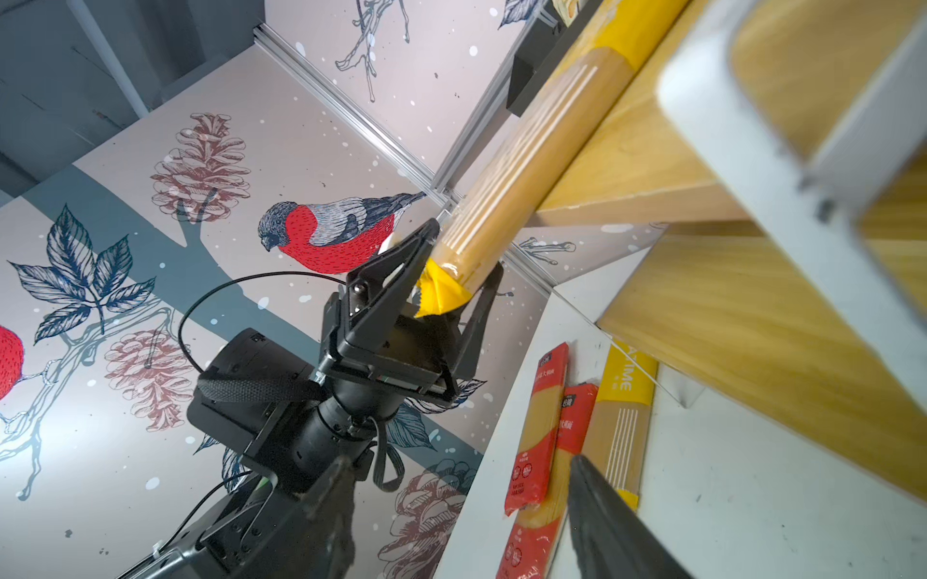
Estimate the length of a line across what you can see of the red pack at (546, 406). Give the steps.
Real span ≈ 28.3 cm
Opposite edges: (522, 508), (562, 343)
Span in pixels = √((562 - 522)² + (508 - 343)²) = 170 px
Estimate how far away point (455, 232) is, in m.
0.180
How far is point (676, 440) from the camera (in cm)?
38.6
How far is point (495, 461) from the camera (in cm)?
65.2
